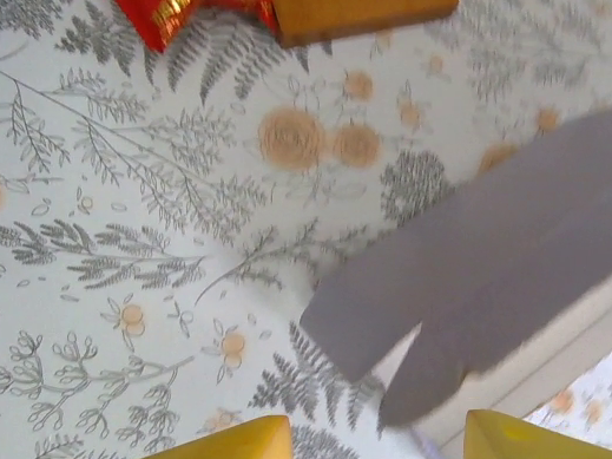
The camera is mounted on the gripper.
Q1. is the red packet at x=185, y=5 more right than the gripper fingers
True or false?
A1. False.

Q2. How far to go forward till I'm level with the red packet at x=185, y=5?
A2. 20.8 cm.

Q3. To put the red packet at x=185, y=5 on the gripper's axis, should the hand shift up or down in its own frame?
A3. Up.

